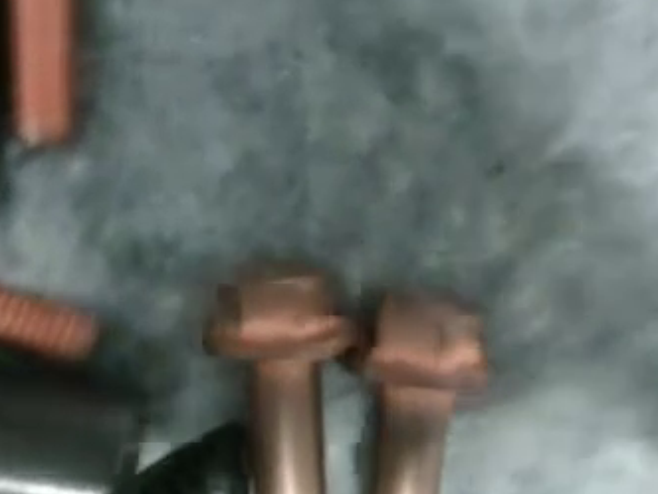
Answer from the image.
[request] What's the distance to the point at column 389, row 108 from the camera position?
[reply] 11.7 centimetres.
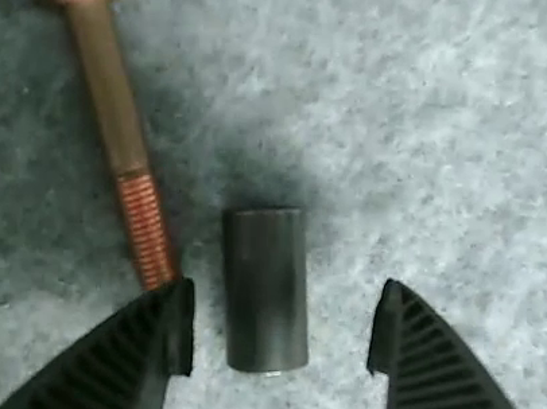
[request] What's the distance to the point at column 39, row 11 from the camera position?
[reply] 12.1 centimetres.
